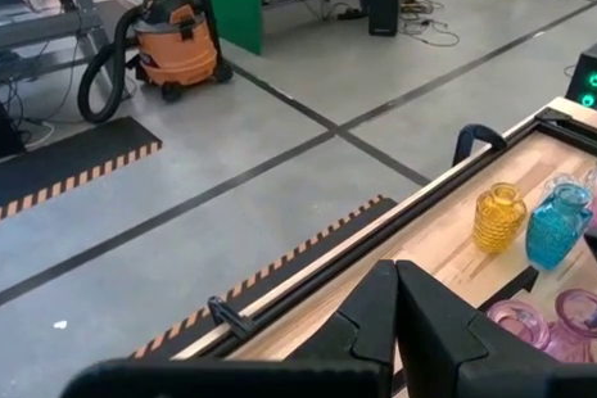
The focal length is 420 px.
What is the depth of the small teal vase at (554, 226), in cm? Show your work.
Actual size ~ 13.1 cm
Opposite edges: (530, 261), (582, 187)
Apparent size = sqrt((582 - 530)**2 + (261 - 187)**2) = 90 px
Depth = focal length * actual size / apparent size = 420 * 13.1 / 90 = 61.1 cm
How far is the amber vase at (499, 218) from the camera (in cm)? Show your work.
Actual size ~ 11.0 cm
Opposite edges: (496, 254), (504, 183)
Apparent size = sqrt((504 - 496)**2 + (254 - 183)**2) = 71 px
Depth = focal length * actual size / apparent size = 420 * 11.0 / 71 = 65.1 cm
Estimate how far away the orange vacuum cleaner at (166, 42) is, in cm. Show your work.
Actual size ~ 83.7 cm
Opposite edges: (87, 67), (215, 27)
Apparent size = sqrt((215 - 87)**2 + (67 - 27)**2) = 134 px
Depth = focal length * actual size / apparent size = 420 * 83.7 / 134 = 262.3 cm
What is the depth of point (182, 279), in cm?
167.5
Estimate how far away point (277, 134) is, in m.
2.497
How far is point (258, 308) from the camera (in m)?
0.551
